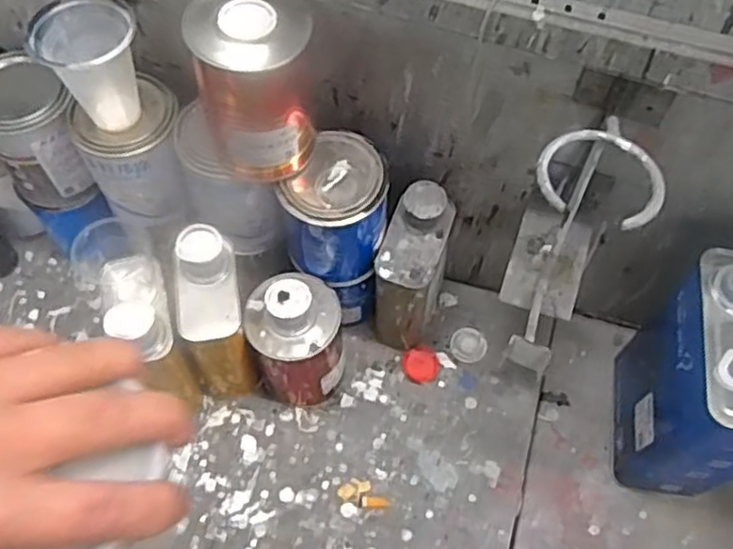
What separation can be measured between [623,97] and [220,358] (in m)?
0.533

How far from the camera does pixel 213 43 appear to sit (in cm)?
56.3

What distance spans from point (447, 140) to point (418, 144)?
0.107 ft

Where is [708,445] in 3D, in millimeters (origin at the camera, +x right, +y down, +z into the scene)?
(326, 163, 660)

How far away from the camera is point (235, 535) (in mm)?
774

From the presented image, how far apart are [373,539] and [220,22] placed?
1.786 ft

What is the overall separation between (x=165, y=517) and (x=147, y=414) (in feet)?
0.138

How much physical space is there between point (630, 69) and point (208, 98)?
346 millimetres

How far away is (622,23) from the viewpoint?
506 millimetres

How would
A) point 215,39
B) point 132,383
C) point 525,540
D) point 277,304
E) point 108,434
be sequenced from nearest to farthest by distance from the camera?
point 108,434
point 132,383
point 215,39
point 277,304
point 525,540

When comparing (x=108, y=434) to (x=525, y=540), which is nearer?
(x=108, y=434)

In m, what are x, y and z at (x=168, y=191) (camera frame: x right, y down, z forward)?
(-0.206, -0.087, 0.747)

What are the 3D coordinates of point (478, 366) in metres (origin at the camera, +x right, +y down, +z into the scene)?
(0.139, 0.114, 0.868)

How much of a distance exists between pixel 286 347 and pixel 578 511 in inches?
14.97

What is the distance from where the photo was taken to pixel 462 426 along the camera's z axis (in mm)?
828

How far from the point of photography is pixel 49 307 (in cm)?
90.1

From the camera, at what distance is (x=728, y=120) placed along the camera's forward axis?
0.568 m

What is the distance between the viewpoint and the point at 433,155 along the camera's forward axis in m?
0.722

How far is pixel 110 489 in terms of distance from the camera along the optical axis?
0.265 m

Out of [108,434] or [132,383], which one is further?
[132,383]

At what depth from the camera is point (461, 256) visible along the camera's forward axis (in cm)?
88.1

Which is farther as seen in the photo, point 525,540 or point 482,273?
point 482,273

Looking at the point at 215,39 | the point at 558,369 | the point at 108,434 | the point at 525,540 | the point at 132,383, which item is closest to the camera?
the point at 108,434
